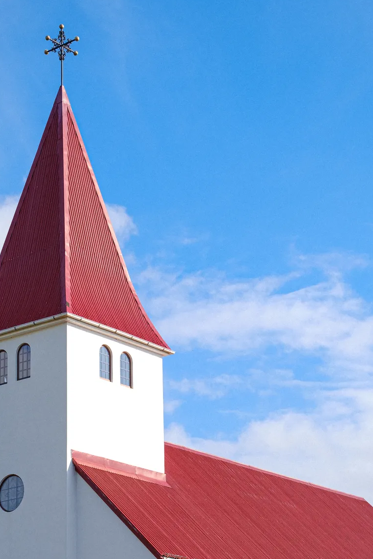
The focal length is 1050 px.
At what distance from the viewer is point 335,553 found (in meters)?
30.6

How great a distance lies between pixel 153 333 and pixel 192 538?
5671 millimetres

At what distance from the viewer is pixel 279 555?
26.9m

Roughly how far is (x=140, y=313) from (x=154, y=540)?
7014 mm

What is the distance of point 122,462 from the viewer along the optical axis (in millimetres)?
24953

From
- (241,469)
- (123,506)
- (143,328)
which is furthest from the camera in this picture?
(241,469)

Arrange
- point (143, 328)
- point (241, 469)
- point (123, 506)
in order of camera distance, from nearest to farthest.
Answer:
point (123, 506) → point (143, 328) → point (241, 469)

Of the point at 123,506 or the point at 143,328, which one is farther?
the point at 143,328

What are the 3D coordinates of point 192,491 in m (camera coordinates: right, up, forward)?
(0.16, -5.58, 27.21)

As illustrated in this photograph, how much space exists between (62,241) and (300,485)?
1430 cm

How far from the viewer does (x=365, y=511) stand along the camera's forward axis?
37999 mm

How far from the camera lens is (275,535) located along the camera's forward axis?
92.8 feet

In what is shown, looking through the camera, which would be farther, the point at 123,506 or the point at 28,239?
the point at 28,239

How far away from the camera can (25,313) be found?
2533cm

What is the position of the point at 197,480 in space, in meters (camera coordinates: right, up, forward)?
(0.30, -5.53, 28.49)

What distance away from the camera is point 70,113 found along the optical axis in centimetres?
2964

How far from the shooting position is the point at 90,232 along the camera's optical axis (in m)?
27.5

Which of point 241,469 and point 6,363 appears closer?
point 6,363

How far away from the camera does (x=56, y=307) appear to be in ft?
80.8

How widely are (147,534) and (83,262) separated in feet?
25.0

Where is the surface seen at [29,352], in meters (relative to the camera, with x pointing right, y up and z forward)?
(-3.76, -1.75, 25.02)

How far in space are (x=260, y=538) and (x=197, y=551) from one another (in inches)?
180

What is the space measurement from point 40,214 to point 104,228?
5.60 feet
